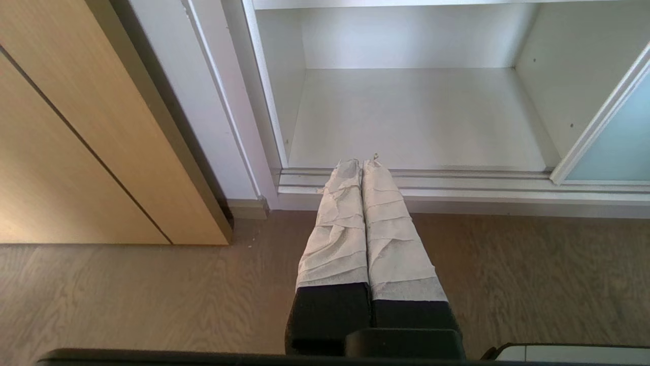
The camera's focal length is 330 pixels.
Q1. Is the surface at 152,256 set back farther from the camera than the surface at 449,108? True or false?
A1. False

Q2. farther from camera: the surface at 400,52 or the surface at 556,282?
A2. The surface at 400,52 is the more distant one.

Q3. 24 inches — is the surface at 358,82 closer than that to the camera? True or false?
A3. False

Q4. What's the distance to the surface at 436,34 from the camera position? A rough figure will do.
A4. It's 43 inches away.

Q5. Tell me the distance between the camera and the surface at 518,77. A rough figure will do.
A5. Maybe 45 inches.

